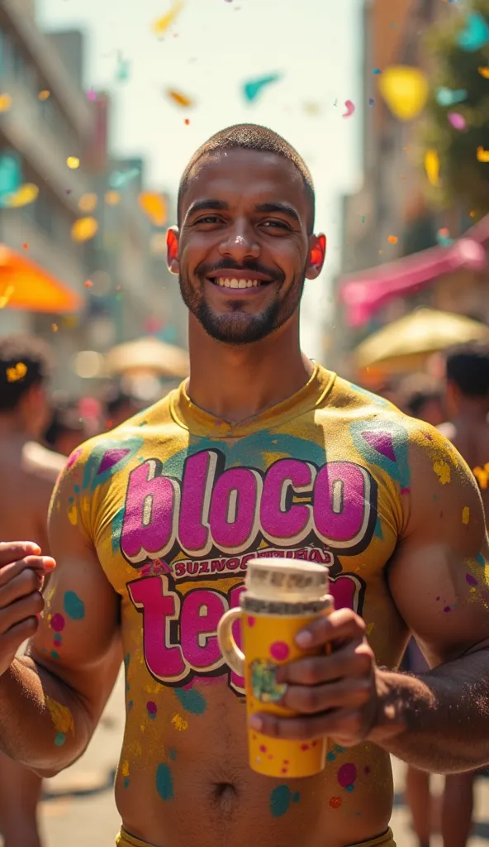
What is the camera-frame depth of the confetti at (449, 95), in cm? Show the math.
Edges: (435, 94), (467, 98)
Actual size across the view: about 13.7 cm
Size in the image = sqrt((467 - 435)^2 + (98 - 94)^2) = 32 px
Focal length: about 1050 px
Depth = focal length * actual size / size in the image = 1050 * 13.7 / 32 = 449.5 cm
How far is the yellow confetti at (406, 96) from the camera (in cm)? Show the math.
Edges: (403, 65), (403, 121)
Actual size across the view: about 21.0 cm
Size in the image = 121 - 65 = 56 px
Depth = focal length * actual size / size in the image = 1050 * 21.0 / 56 = 393.8 cm
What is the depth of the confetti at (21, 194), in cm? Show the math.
Edges: (2, 208), (37, 185)
Actual size across the view: about 21.2 cm
Size in the image = sqrt((37 - 2)^2 + (208 - 185)^2) = 42 px
Depth = focal length * actual size / size in the image = 1050 * 21.2 / 42 = 530.0 cm
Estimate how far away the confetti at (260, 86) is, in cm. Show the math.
Edges: (245, 102), (277, 73)
Actual size across the view: about 13.1 cm
Size in the image = sqrt((277 - 245)^2 + (102 - 73)^2) = 43 px
Depth = focal length * actual size / size in the image = 1050 * 13.1 / 43 = 319.9 cm
